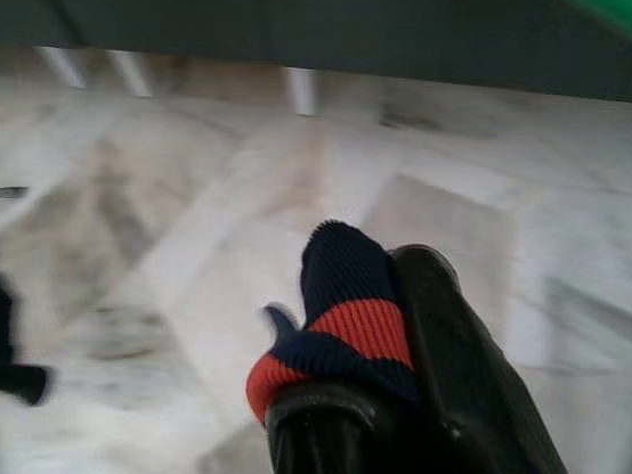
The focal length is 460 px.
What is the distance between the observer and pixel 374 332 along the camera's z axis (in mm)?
63

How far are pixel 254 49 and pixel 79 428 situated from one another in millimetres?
693

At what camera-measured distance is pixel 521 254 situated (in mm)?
788

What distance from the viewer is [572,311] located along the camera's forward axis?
0.744 meters

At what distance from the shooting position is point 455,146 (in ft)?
2.952

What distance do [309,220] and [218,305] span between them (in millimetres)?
226

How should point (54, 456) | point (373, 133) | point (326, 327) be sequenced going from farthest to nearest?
point (373, 133), point (54, 456), point (326, 327)

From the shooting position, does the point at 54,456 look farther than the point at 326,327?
Yes

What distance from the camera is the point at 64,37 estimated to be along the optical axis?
85.6 centimetres

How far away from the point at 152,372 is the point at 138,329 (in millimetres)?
81

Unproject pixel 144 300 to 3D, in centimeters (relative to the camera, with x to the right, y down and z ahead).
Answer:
(-31.0, 11.5, 82.1)

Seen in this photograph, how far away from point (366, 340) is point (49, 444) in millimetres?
866

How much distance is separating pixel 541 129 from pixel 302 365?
0.972 m

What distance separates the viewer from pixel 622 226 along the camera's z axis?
31.32 inches

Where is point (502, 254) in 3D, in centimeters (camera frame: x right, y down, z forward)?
(31.8, 3.1, 79.1)

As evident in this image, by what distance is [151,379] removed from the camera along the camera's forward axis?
75.7 centimetres

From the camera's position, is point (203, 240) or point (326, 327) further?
point (203, 240)

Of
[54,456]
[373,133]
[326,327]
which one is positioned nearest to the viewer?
[326,327]

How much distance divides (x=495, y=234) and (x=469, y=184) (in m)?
0.110

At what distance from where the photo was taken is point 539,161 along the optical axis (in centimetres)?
86.5

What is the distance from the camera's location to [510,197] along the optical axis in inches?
32.90

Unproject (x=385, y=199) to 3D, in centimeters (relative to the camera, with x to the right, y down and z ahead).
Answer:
(12.7, -6.8, 85.8)

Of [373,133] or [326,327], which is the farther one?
[373,133]
